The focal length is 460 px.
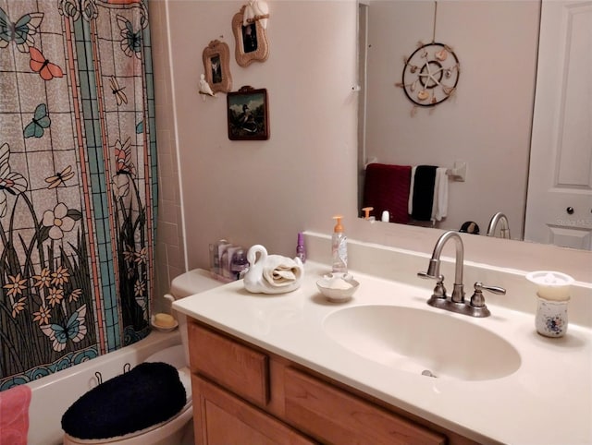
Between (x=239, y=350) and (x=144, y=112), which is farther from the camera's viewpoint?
(x=144, y=112)

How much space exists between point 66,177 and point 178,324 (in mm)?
841

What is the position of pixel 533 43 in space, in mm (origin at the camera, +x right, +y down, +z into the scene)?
(570, -430, 1102)

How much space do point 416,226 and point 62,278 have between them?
1455mm

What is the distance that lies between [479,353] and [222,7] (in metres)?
1.54

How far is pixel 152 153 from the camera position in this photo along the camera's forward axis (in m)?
2.21

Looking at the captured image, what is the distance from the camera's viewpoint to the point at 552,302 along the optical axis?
103 centimetres

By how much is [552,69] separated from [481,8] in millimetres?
249

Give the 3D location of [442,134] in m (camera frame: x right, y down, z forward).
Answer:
(0.41, -0.25, 1.28)

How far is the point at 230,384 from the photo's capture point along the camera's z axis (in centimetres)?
121

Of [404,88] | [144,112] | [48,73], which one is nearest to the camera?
[404,88]

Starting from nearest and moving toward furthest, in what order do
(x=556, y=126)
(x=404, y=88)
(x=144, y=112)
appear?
1. (x=556, y=126)
2. (x=404, y=88)
3. (x=144, y=112)

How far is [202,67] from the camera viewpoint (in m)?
1.95

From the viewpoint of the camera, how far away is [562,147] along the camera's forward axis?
109 cm

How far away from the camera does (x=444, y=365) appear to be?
3.82 ft

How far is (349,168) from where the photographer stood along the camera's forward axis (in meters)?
1.53

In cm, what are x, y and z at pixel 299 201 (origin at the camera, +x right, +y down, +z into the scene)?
(1, -8, 170)

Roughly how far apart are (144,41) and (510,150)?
1.68 meters

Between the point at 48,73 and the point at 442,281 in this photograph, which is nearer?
the point at 442,281

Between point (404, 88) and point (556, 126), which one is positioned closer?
point (556, 126)

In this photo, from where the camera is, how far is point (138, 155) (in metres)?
2.12

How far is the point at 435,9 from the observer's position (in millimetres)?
1266

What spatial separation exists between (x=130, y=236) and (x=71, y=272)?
317mm
